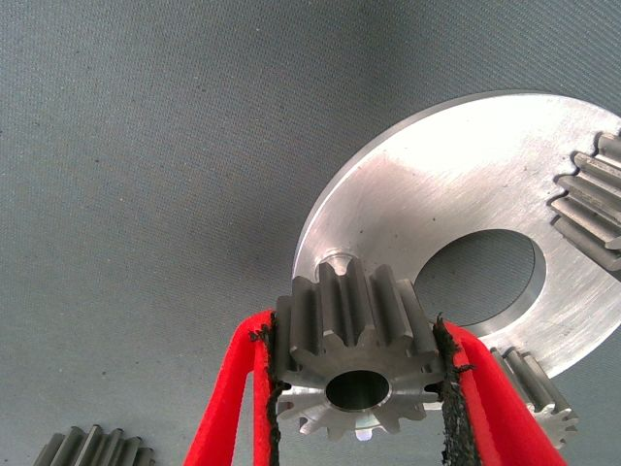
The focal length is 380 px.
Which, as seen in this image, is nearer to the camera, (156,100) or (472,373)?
(472,373)

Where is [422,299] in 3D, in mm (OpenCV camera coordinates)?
(42, 24, 150)

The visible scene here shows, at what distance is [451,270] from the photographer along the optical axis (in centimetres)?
14.5

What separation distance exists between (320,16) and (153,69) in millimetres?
48

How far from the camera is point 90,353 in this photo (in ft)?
0.49

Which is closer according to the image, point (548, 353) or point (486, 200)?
point (486, 200)

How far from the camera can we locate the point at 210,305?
0.14 metres

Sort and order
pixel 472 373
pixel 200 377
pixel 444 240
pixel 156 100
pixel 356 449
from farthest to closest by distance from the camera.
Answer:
pixel 356 449 > pixel 200 377 > pixel 444 240 > pixel 156 100 > pixel 472 373

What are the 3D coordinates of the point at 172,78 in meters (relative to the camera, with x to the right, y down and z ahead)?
(-0.040, -0.044, 0.104)

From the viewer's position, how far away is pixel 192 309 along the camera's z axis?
5.65 inches

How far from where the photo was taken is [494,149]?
0.374ft

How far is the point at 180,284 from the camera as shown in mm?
138

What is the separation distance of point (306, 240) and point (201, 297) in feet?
0.16

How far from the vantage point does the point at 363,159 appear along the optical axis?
4.45 inches

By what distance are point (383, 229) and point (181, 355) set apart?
0.318 ft

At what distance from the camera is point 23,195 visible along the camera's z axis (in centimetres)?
11.6

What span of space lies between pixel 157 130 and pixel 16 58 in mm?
38

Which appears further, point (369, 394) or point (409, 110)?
point (409, 110)

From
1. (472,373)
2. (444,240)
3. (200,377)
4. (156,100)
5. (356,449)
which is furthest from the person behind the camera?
(356,449)

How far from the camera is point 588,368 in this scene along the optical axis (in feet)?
0.60

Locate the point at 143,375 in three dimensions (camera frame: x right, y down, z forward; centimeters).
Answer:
(-7.3, 5.7, 15.7)

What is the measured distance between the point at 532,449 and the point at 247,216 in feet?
0.32

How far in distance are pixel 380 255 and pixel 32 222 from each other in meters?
0.12
